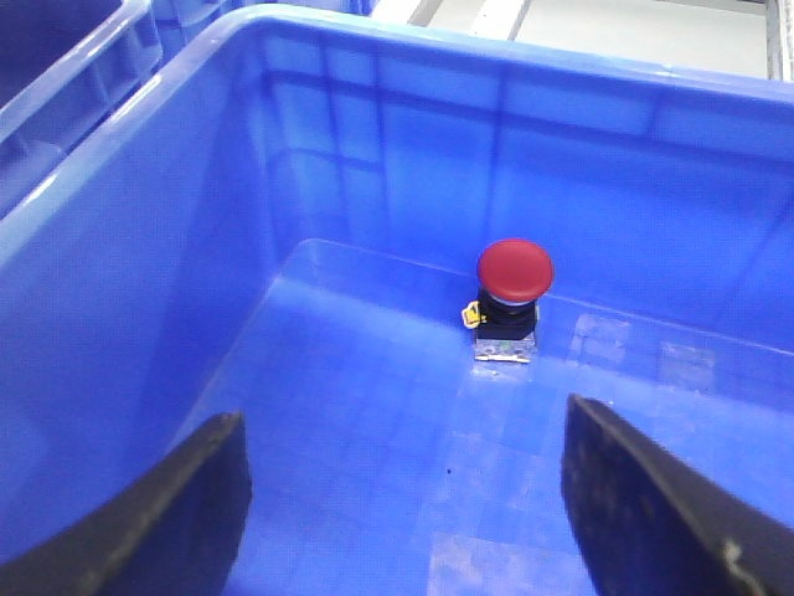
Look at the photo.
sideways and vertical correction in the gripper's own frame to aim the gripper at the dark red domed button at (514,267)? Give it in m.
right 0.057 m / down 0.030 m

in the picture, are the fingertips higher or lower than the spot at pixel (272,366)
lower

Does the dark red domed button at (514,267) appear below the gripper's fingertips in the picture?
no

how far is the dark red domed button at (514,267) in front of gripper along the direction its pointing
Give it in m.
0.196 m

